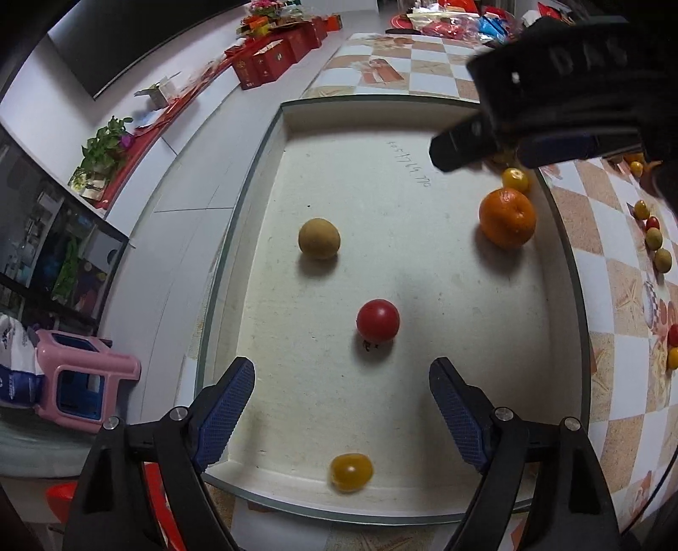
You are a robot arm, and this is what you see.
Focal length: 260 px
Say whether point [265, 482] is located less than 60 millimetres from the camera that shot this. No
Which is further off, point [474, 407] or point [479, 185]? Point [479, 185] lies farther out.
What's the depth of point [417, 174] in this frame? 180 millimetres or so.
